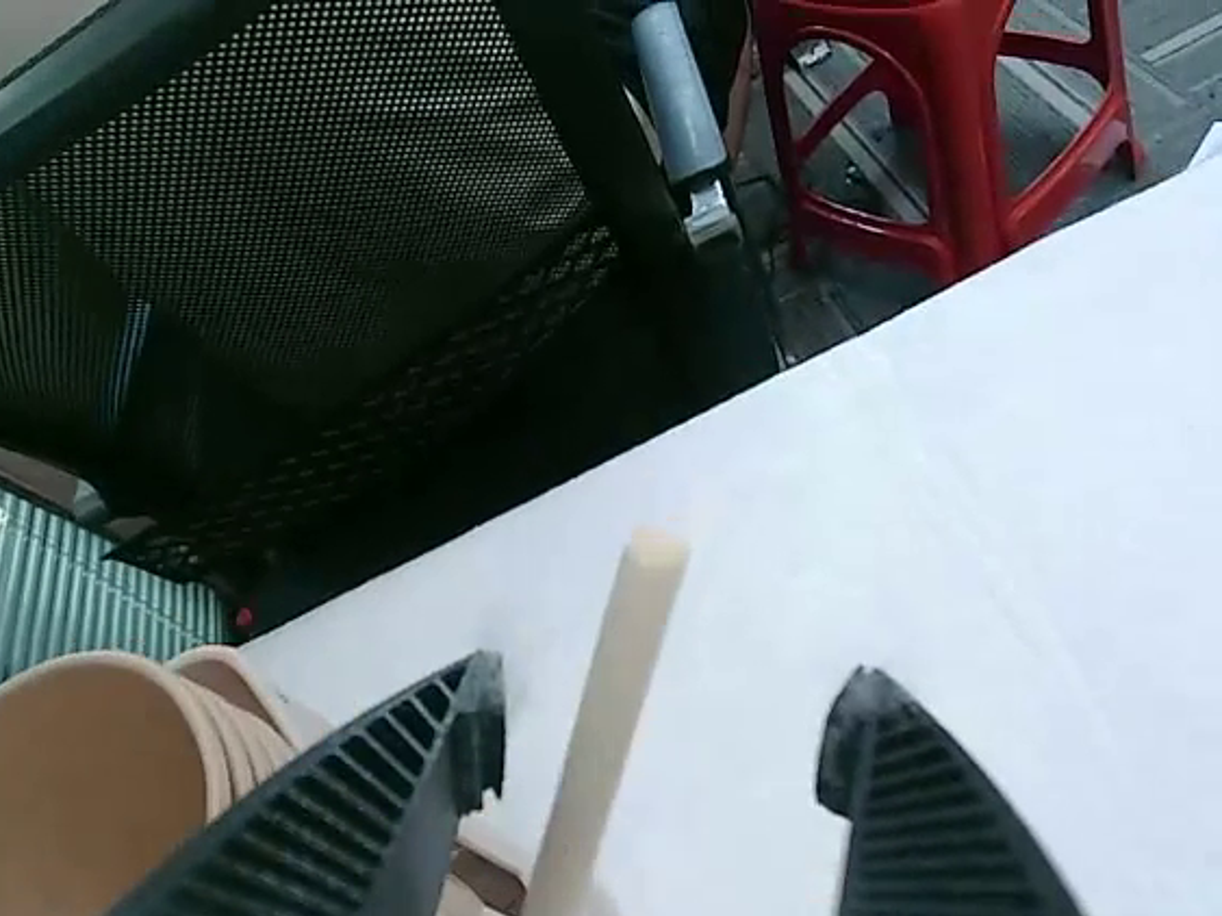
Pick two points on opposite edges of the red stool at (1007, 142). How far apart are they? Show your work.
Real span ~ 36.8 cm
Opposite edges: (775, 142), (1138, 142)
Apparent span = 1138 - 775 = 363 px
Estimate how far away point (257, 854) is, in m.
0.09
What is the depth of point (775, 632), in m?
0.30
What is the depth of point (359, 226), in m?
0.46
